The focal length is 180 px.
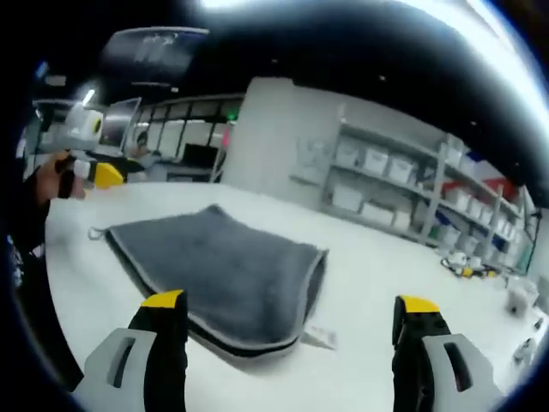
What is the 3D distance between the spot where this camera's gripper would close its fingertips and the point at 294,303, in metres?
0.09

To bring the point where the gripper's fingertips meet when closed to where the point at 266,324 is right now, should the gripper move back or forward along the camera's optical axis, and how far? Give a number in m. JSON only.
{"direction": "forward", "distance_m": 0.032}

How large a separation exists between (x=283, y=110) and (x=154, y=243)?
3.02m

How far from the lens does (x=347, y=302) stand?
0.835ft

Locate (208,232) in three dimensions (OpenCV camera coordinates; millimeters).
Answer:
(-167, 39, 362)

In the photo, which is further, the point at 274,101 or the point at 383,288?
the point at 274,101

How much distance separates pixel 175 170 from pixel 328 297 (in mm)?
2508

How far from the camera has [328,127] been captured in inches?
102.46

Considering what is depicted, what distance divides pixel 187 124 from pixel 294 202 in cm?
339.2

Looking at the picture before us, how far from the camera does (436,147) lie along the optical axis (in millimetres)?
2105

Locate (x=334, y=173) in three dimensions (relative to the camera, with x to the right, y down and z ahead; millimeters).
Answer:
(726, -608, 2657)

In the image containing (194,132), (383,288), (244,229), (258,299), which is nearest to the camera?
(258,299)

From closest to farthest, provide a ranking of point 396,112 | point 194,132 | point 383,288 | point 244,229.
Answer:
point 383,288 → point 244,229 → point 396,112 → point 194,132

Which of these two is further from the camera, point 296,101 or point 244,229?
point 296,101

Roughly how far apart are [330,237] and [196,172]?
2.52 m

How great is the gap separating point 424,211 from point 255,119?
10.517 feet

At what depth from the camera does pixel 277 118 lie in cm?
271.9

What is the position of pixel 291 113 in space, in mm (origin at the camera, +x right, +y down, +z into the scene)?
(81, -1645, 2671)

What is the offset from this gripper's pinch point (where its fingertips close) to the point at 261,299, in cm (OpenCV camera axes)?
(-4.2, 4.8, 7.3)

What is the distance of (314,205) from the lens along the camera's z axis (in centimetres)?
281.3

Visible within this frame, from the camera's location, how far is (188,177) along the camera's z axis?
7.707 feet

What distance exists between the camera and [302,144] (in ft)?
8.96

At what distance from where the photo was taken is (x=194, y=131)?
11.909 feet

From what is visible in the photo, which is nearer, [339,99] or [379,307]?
[379,307]

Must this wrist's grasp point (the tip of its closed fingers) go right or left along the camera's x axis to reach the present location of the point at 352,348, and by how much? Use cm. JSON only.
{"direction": "right", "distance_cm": 6.4}

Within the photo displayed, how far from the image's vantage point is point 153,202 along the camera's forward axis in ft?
1.52

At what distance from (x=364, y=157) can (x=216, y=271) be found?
2.24 m
